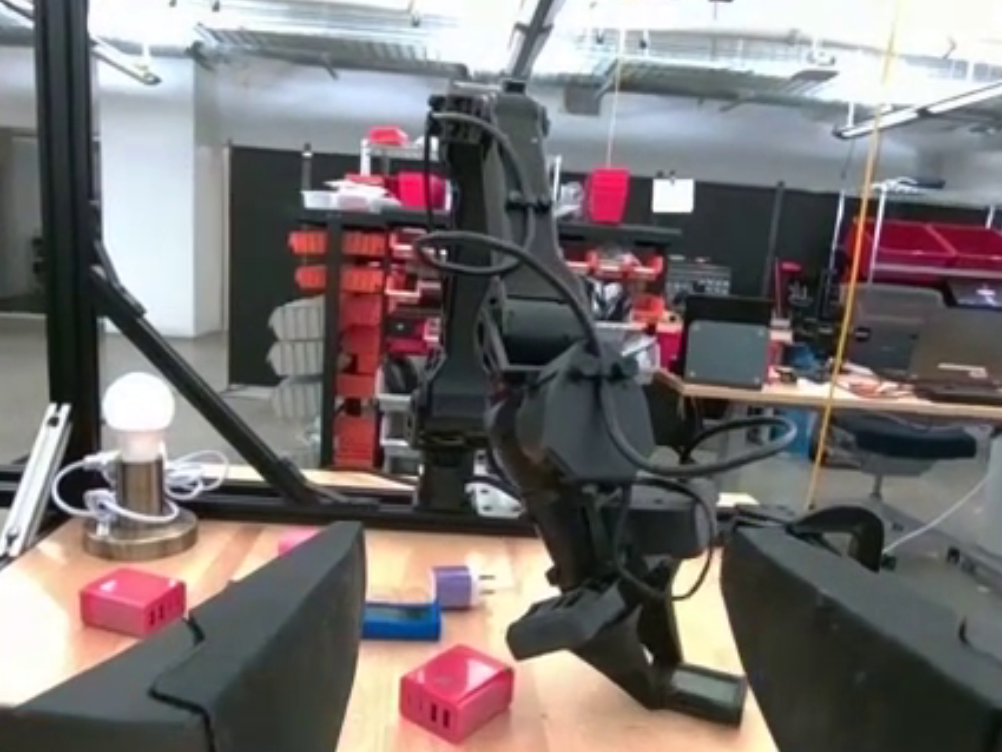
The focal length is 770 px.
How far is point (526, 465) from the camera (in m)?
0.461
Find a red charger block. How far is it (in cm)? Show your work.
Position in the image: (456, 689)
Endpoints: (412, 722), (497, 662)
Apparent size = sqrt((497 - 412)^2 + (722 - 662)^2) = 104 px
Actual size ≈ 6.1 cm
Distance = focal length * actual size / apparent size = 770 * 6.1 / 104 = 45.2 cm
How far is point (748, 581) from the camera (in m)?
0.096
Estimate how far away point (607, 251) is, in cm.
230.1
